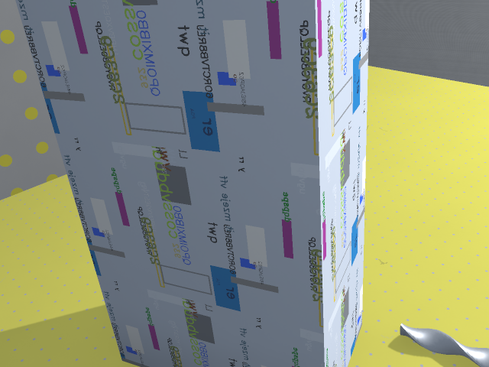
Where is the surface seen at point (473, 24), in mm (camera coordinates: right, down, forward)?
(1100, -766, 2432)

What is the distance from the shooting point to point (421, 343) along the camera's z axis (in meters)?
0.220

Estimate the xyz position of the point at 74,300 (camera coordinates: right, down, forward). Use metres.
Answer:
(-0.093, 0.063, 0.275)

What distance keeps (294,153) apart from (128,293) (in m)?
0.104

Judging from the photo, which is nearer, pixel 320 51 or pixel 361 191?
pixel 320 51

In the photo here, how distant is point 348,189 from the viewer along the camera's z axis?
17.7 centimetres

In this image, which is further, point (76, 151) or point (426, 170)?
point (426, 170)

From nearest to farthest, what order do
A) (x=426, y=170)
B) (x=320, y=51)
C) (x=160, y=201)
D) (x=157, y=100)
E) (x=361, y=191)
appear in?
1. (x=320, y=51)
2. (x=157, y=100)
3. (x=160, y=201)
4. (x=361, y=191)
5. (x=426, y=170)

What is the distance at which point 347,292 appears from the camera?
0.197m

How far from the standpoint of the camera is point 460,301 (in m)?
0.247

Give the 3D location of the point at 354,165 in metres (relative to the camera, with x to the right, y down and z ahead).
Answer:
(0.039, -0.006, 0.179)

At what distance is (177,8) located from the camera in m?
0.135

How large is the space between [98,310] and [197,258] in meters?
0.114

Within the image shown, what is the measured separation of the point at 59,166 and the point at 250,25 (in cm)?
36.5

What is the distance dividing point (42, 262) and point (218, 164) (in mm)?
201

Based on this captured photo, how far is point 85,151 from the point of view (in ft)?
0.579

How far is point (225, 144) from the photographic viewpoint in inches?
5.89

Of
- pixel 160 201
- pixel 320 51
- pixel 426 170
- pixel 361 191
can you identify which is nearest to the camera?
pixel 320 51

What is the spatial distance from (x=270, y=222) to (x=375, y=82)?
16.75 inches

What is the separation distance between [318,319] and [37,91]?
0.341 metres

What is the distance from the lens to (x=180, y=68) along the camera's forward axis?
14.4 cm

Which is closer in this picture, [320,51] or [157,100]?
[320,51]

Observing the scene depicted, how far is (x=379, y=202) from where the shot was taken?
33.2 centimetres
